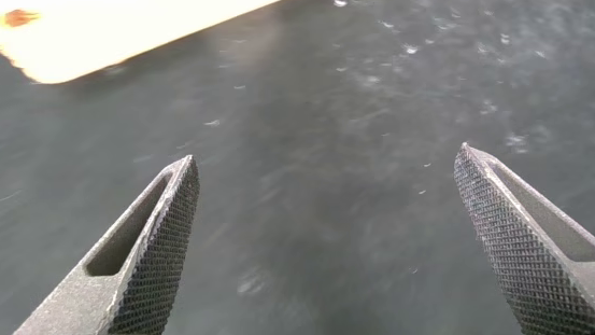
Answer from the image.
I'd like the distance from the camera to the surface at (447, 142). 13.3 inches
Tell me the distance from the viewpoint to the surface at (312, 142). 13.2 inches
What's the range from the camera to the surface at (90, 70)? 13.3 inches
Which is the more distant of the surface at (53, 58) and the surface at (515, 294)? the surface at (53, 58)
The surface at (399, 86) — depth? 13.9 inches
What's the camera depth reading for the surface at (301, 264)? 12.0 inches
Quick check: how far is the surface at (53, 58) from the surface at (399, 86)? 12.7 inches
